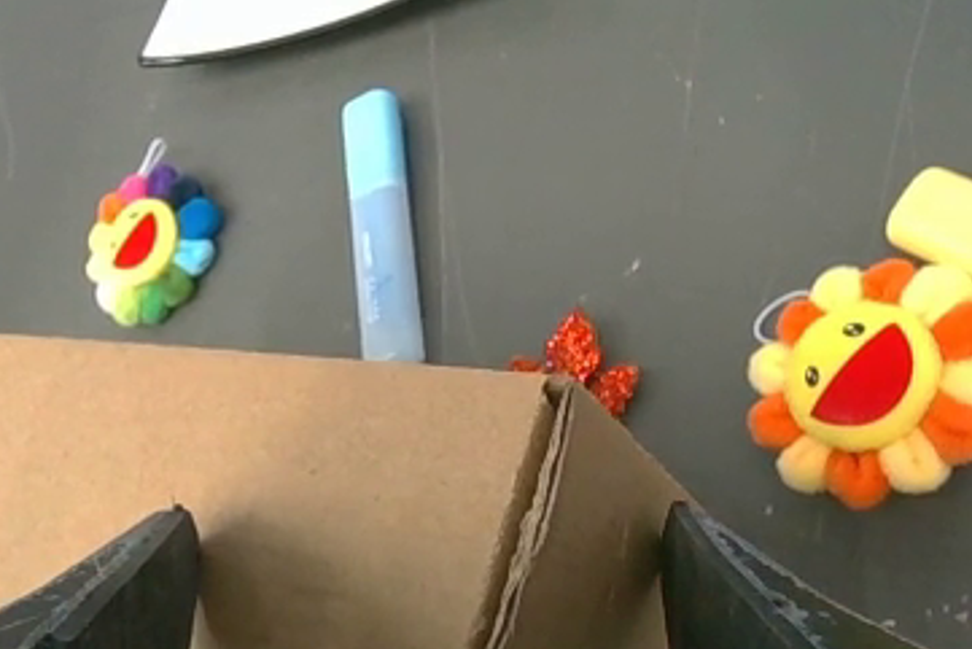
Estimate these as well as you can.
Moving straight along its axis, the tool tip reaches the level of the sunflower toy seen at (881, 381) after 3.6 in.
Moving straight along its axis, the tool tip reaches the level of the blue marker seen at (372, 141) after 9.8 in.
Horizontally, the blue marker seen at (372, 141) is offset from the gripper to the left.
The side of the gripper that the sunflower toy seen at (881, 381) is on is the right.
